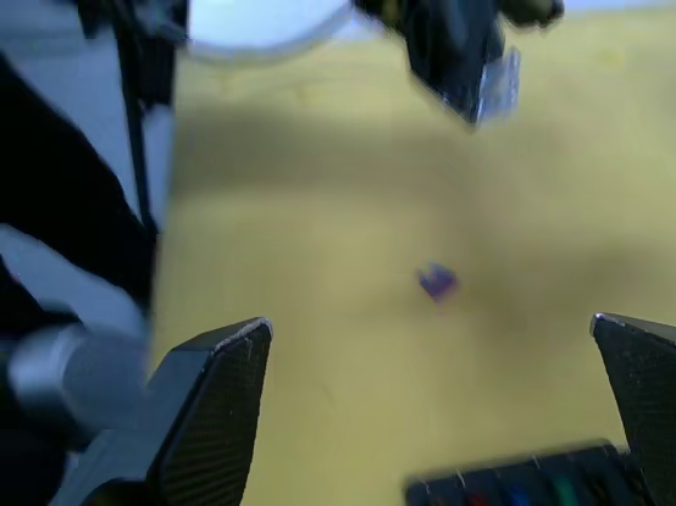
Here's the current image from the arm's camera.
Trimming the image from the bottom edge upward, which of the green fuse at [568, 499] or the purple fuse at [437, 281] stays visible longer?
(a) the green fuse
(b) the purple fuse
b
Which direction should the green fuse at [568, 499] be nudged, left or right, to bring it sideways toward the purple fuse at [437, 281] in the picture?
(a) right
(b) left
b
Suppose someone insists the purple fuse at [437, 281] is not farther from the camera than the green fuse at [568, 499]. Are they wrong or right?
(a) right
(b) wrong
b
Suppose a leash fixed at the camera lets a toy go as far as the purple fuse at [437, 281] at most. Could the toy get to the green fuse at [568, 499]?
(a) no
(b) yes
b
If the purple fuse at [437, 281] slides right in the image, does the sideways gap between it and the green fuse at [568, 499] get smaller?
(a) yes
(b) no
a
